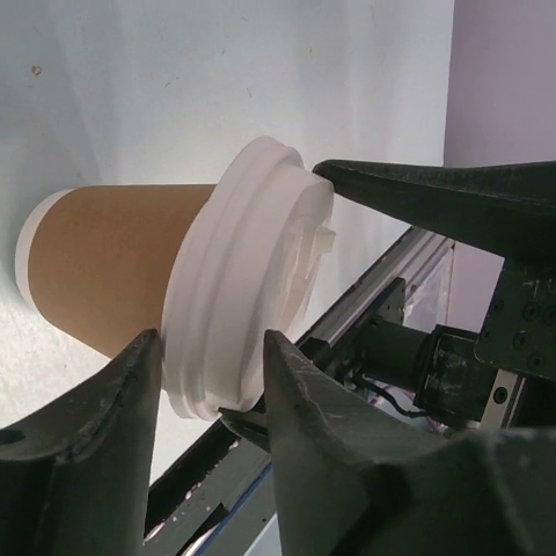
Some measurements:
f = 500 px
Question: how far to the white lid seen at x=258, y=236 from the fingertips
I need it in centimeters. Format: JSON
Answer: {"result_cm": 3.7}

